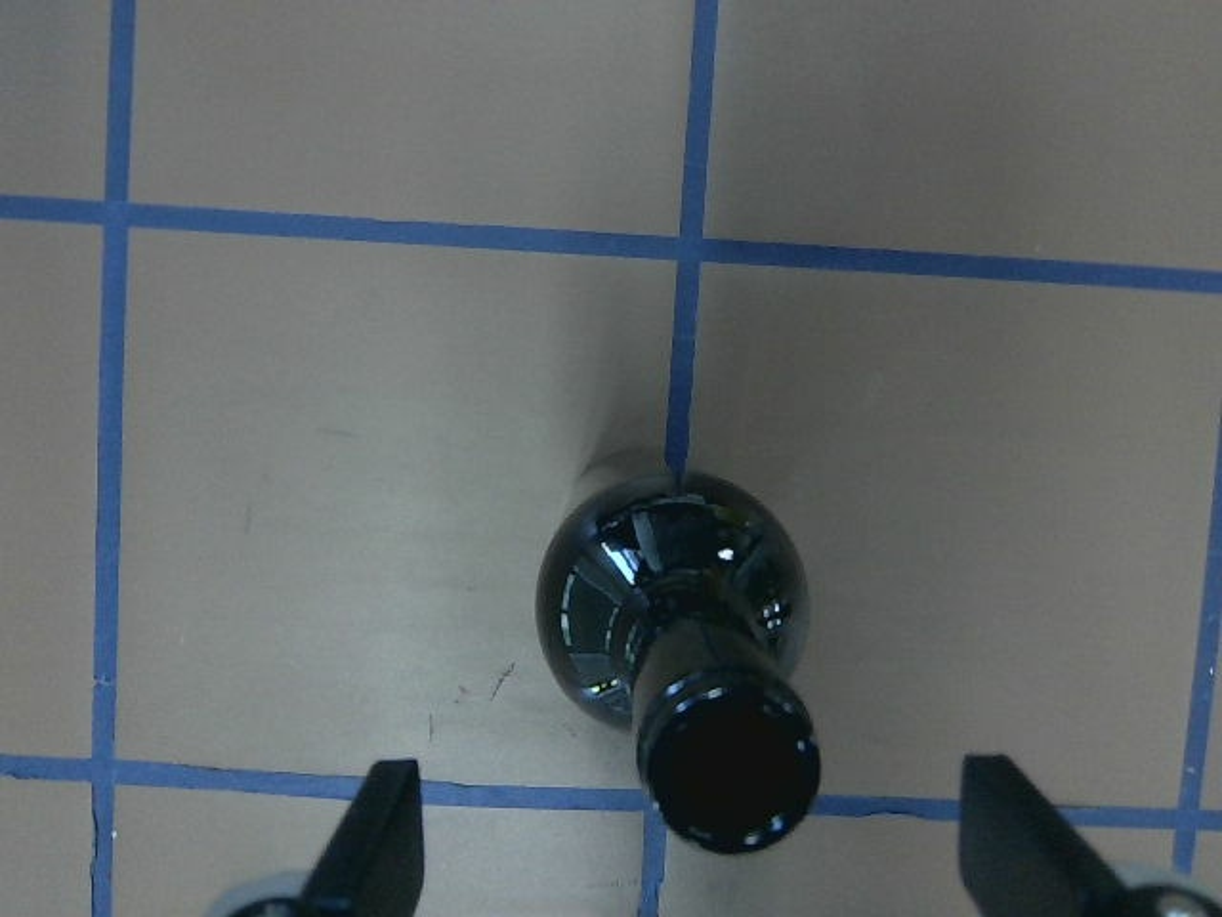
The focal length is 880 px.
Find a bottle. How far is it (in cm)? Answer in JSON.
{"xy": [655, 663], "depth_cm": 15.5}
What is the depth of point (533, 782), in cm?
39.0
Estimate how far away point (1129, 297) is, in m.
0.380
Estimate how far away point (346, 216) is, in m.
0.370
